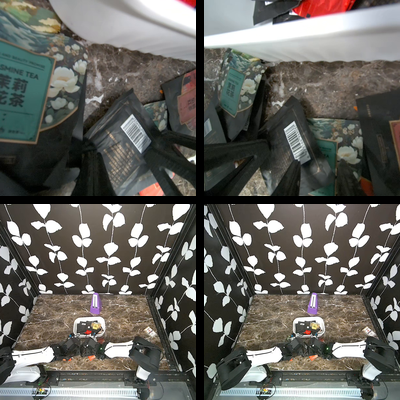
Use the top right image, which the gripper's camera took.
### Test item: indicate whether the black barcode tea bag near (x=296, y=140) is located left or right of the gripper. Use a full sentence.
To line up with the black barcode tea bag near (x=296, y=140), the gripper must shift left.

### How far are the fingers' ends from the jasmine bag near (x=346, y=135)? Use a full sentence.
Distance from the claw tips to the jasmine bag near (x=346, y=135) is estimated at 3.4 cm.

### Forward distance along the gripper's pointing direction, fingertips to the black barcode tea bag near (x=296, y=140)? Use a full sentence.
Along where the gripper points, the separation between its tips and the black barcode tea bag near (x=296, y=140) is 2.1 cm.

